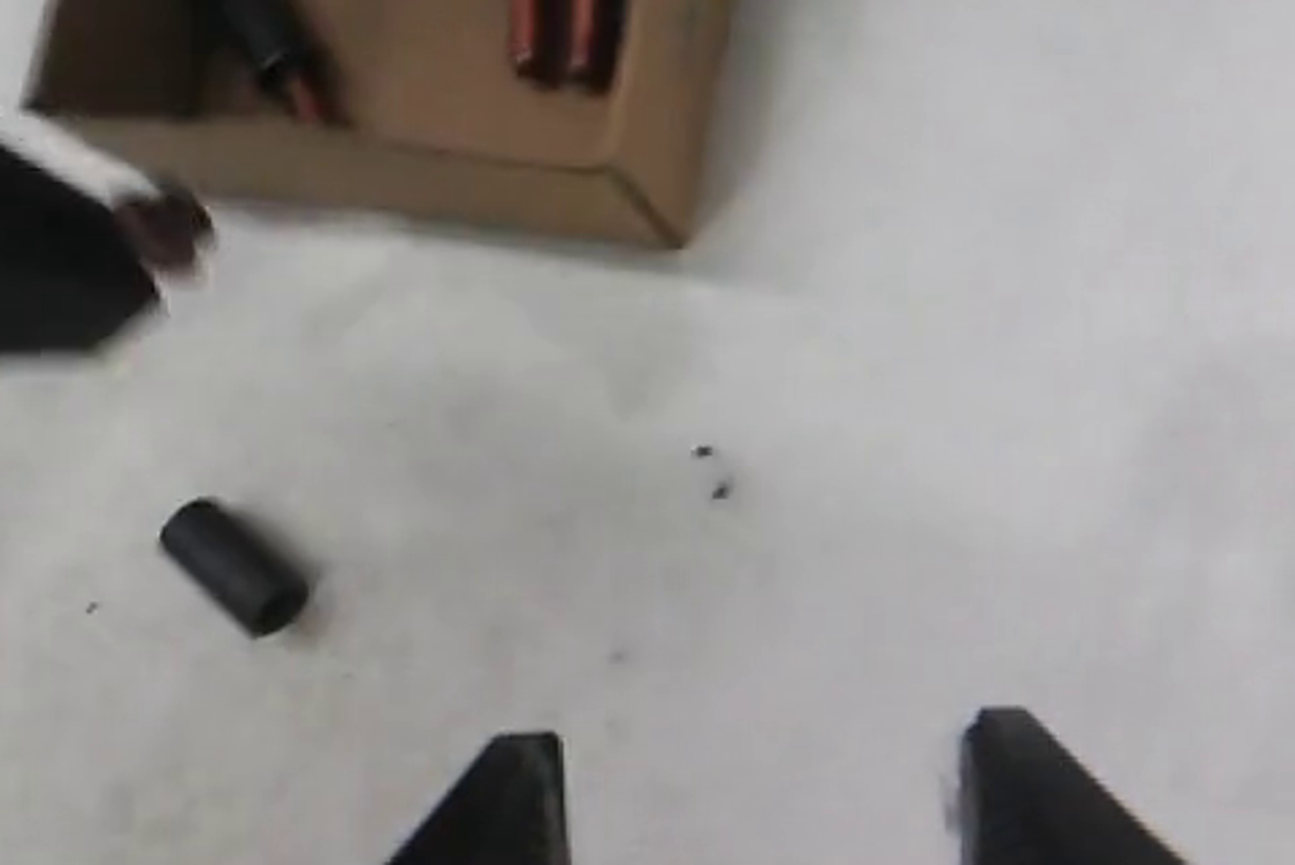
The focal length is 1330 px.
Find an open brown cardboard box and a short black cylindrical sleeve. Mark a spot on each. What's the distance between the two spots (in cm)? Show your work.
Open brown cardboard box: at (413, 169), depth: about 29.3 cm
Short black cylindrical sleeve: at (237, 565), depth: about 31.9 cm
Offset in the image plane: about 10.2 cm
Depth offset = 31.9 - 29.3 = 2.6 cm
Total distance = sqrt(offset in the image plane^2 + depth offset^2) = sqrt(10.2^2 + 2.6^2) = 10.5 cm
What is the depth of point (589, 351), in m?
0.320
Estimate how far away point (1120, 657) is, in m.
0.282
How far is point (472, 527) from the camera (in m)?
0.318
